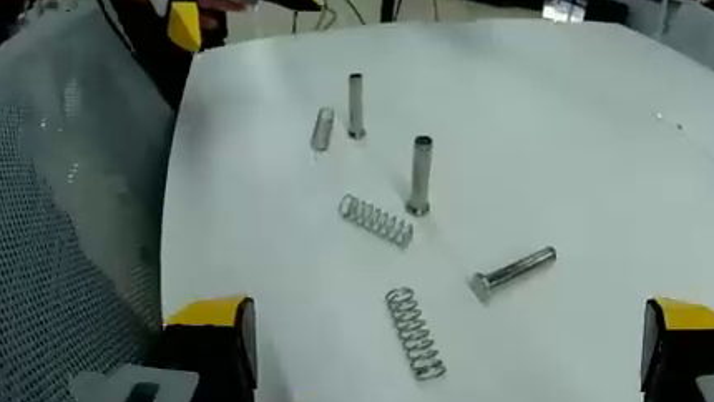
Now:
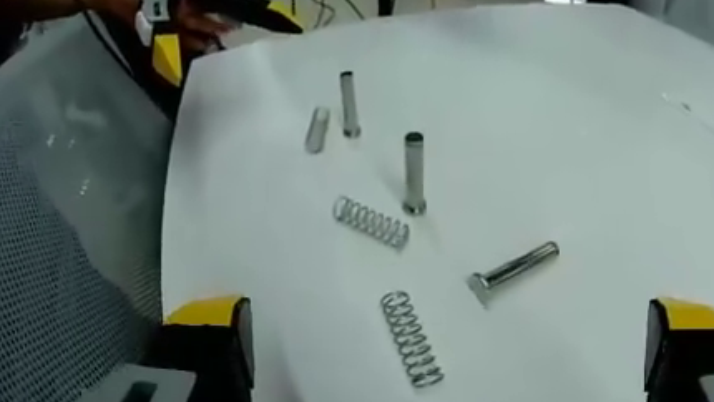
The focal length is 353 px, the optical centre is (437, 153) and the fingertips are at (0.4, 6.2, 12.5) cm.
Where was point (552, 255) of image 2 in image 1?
[550, 259]
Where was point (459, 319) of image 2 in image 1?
[460, 317]
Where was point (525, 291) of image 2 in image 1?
[523, 293]
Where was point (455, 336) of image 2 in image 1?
[457, 333]
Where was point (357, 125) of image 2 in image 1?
[362, 127]
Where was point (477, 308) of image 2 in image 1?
[478, 307]
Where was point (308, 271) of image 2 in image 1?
[312, 267]
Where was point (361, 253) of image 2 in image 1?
[365, 250]
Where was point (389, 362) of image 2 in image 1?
[392, 357]
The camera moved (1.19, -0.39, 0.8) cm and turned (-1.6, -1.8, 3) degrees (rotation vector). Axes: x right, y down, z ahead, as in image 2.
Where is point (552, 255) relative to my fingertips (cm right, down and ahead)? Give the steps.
In image 1: (550, 259)
Lens distortion: small
Without the rotation = (550, 259) rotated by (1.6, 1.8, -3) degrees = (567, 243)
Shift in x = 567 - 552 = 15 px
Pixels from centre = 567 - 437 = 130 px
Depth = (focal length × move right - pixels from centre × move ahead) / shift = (353 × 1.19 - 130 × 0.8) / 15 = (420.07 - 104) / 15 = 316.07 / 15 = 21.1 cm
Right of the camera ≈ 7.4 cm
Down from the camera ≈ 6.5 cm
Offset = (right, down, depth) - fingertips = (7.4, 6.5, 21.1) - (0.4, 6.2, 12.5) = (7.0, 0.3, 8.6) cm
If I closed now, would that point be between the fingertips? no
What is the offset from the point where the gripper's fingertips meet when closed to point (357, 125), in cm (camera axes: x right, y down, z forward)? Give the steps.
In image 1: (362, 127)
Lens distortion: small
Without the rotation = (362, 127) rotated by (1.6, 1.8, -3) degrees = (372, 121)
Shift in x = 372 - 357 = 15 px
Pixels from centre = 372 - 437 = -65 px
Depth = (focal length × move right - pixels from centre × move ahead) / shift = (353 × 1.19 - (-65) × 0.8) / 15 = (420.07 - (-52)) / 15 = 472.07 / 15 = 31.5 cm
Right of the camera ≈ -7.3 cm
Down from the camera ≈ -2.5 cm
Offset = (right, down, depth) - fingertips = (-7.3, -2.5, 31.5) - (0.4, 6.2, 12.5) = (-7.7, -8.7, 19.0) cm
If I closed now, would that point be between the fingertips? no
